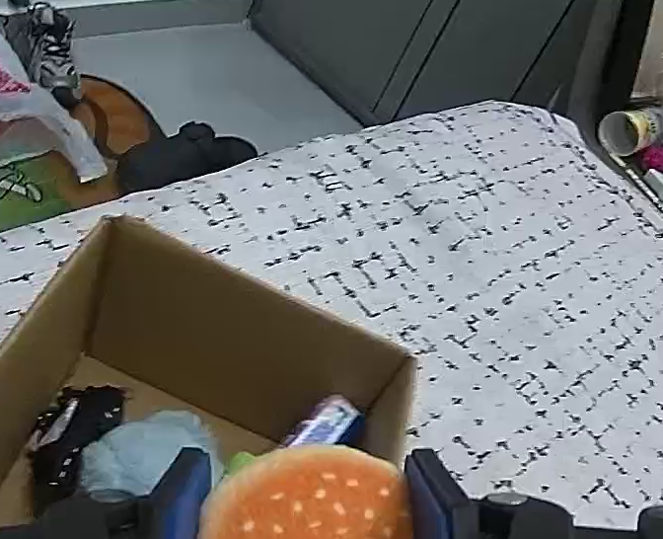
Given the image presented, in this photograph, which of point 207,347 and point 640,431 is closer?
point 207,347

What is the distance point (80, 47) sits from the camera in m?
1.405

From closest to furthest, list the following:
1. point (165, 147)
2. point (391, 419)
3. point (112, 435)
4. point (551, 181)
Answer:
1. point (112, 435)
2. point (391, 419)
3. point (551, 181)
4. point (165, 147)

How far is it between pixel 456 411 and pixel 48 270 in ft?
0.824

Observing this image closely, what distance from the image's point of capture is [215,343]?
1.107ft

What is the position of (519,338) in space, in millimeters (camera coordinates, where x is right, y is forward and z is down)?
(131, 499, 47)

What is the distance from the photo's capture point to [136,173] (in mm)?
1127

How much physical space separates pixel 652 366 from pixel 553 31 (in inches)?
35.98

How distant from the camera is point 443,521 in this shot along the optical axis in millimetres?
108

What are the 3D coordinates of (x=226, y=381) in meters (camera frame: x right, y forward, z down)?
(-0.051, 0.349, 0.054)

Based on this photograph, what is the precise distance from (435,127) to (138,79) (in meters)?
0.909

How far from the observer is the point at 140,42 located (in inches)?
59.32

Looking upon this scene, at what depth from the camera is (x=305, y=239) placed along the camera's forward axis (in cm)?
49.3

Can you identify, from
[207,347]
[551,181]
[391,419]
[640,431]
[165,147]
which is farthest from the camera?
[165,147]

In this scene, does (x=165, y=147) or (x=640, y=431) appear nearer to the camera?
(x=640, y=431)

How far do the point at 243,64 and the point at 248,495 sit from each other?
1.581m

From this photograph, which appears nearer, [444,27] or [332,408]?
[332,408]

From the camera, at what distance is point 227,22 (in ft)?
5.618

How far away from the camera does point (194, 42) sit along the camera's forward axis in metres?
1.593

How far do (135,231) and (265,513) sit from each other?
0.212 metres

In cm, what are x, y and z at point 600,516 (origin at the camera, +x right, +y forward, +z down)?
(16.5, 40.8, 14.9)

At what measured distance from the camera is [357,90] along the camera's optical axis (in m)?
1.619

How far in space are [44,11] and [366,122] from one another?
0.747m
